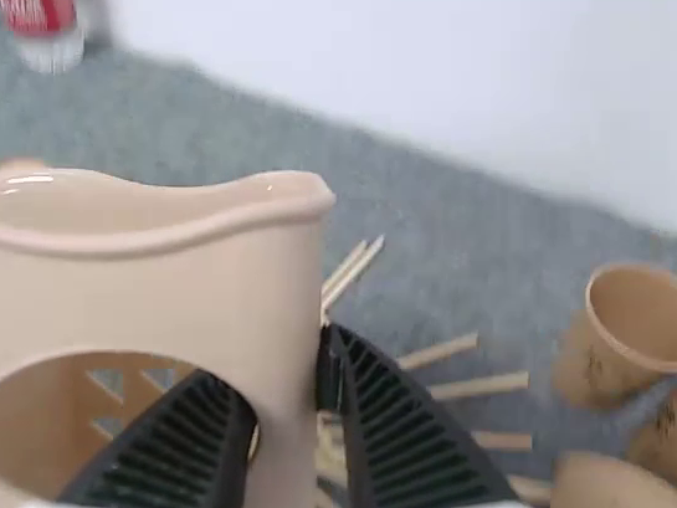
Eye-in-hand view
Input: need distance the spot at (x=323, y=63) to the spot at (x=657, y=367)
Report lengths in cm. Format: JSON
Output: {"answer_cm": 39.2}
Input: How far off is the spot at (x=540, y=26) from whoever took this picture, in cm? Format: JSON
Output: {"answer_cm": 46.7}
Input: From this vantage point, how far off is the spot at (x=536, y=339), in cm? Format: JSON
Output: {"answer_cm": 46.4}
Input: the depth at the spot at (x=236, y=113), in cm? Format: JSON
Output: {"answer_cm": 61.3}
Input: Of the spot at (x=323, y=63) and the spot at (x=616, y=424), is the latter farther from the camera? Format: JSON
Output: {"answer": false}
